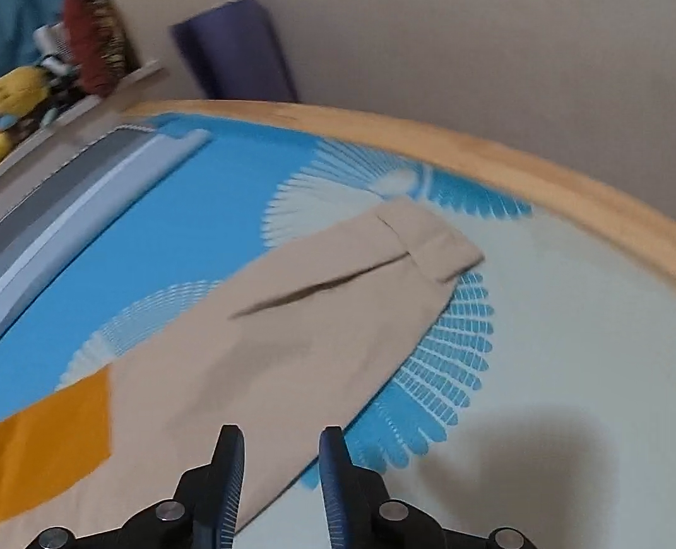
From where the camera sits, does point 435,264 lie nearer than point 103,39?

Yes.

Estimate how far from the lens point 358,383 is. Round it. Use a full sentence.

Point 358,383 lies at roughly 25 centimetres from the camera.

Please report the distance between the lens and point 228,73. Round it. Use a full sentence.

In this image, the depth of point 228,73 is roughly 86 centimetres.

Measure point 358,383 to point 103,39, straight line. Round it. Use a full sentence.

Taking depth into account, point 358,383 and point 103,39 are 109 centimetres apart.

What's the camera's distance to point 79,199? Round it. Use a full sentence.

Point 79,199 lies at roughly 59 centimetres from the camera.

